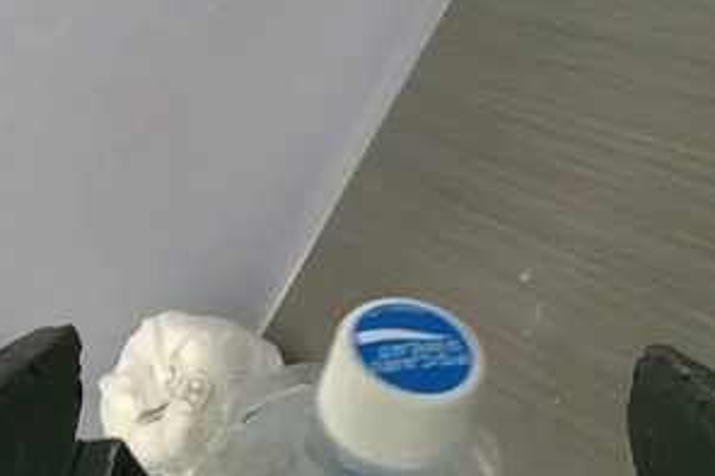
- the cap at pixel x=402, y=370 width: 0.031 m.
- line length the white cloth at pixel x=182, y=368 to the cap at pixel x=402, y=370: 0.575 m.
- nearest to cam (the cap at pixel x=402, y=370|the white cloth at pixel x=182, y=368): The cap.
